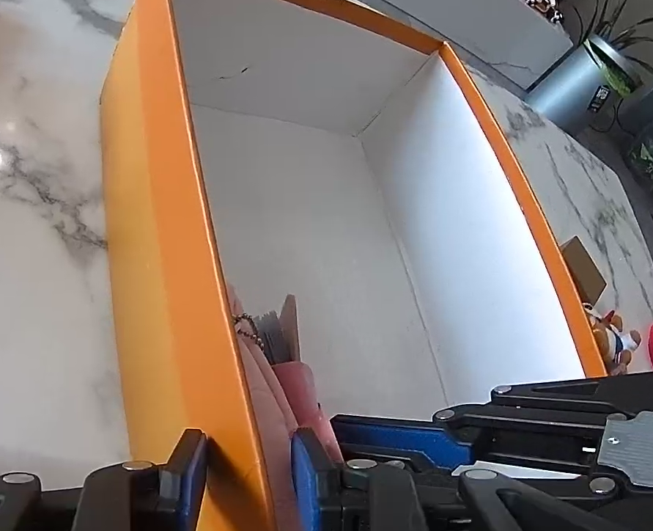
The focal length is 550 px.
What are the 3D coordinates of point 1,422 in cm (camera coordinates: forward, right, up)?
(21.3, -14.9, -7.1)

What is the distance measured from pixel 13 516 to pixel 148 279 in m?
0.15

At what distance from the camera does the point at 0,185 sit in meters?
0.27

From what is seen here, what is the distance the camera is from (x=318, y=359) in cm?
33.0

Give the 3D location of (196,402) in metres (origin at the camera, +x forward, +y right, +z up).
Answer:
(0.168, -0.041, -0.043)

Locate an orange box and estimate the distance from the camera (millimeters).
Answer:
(149, 232), 216 millimeters

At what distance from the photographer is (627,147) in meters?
2.42

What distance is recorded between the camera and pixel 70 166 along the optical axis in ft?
0.99

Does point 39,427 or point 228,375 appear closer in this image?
point 228,375

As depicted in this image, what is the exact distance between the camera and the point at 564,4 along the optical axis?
189.2 cm

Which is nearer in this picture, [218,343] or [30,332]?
[218,343]

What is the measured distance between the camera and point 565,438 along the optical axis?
0.556 feet

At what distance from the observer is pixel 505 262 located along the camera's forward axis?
0.34m

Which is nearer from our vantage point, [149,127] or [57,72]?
[149,127]

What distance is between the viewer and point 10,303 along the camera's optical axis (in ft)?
0.80

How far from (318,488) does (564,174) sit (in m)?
0.74

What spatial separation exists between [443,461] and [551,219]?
19.71 inches

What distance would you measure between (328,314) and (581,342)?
0.16 metres
